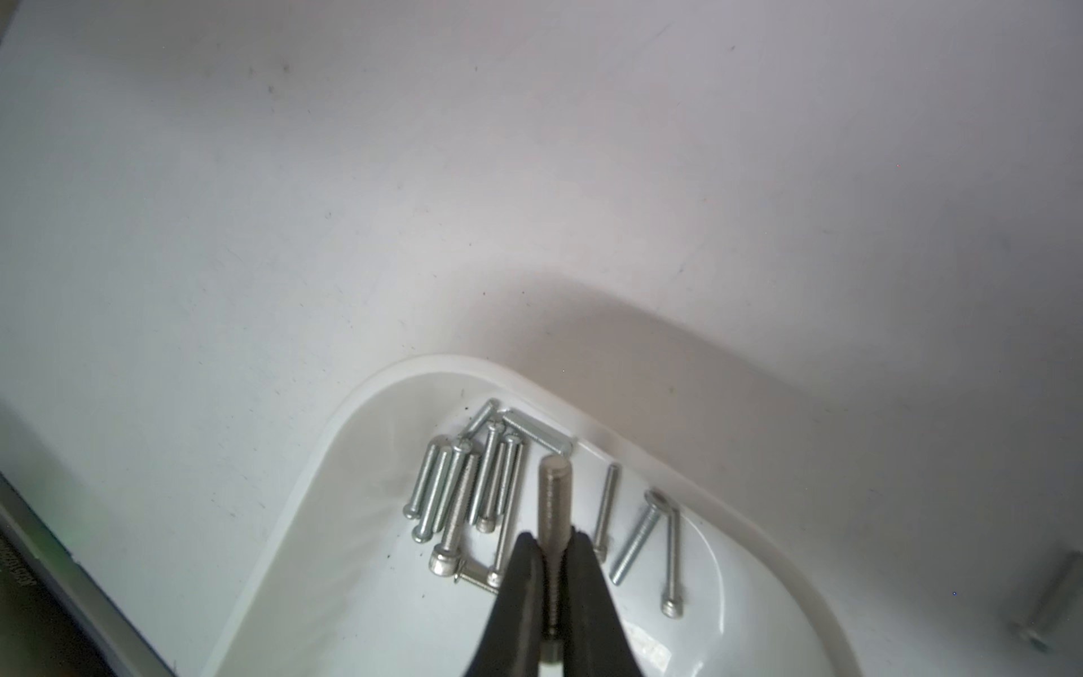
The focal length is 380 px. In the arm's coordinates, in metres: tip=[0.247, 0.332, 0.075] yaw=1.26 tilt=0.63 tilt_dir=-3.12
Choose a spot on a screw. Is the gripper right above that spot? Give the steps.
Screw: at (656, 501)
Where the gripper would land: (543, 554)
Error right in the picture: about 0.031 m
Error up in the picture: about -0.004 m
Picture right, in the arm's axes = (cos(yaw), sin(yaw)) = (cos(1.26), sin(1.26)) = (0.306, 0.952)
Picture up, in the arm's axes = (-sin(yaw), cos(yaw)) = (-0.952, 0.306)
Move = error right * picture right + error up * picture up = 0.031 * (0.306, 0.952) + (-0.004) * (-0.952, 0.306) = (0.013, 0.028) m
New position = tip + move = (0.247, 0.332) + (0.013, 0.028) = (0.260, 0.360) m
Length of the move = sqrt(0.013^2 + 0.028^2) = 0.031 m
Lined up (within 0.02 m)? 0.031 >= 0.02, so no
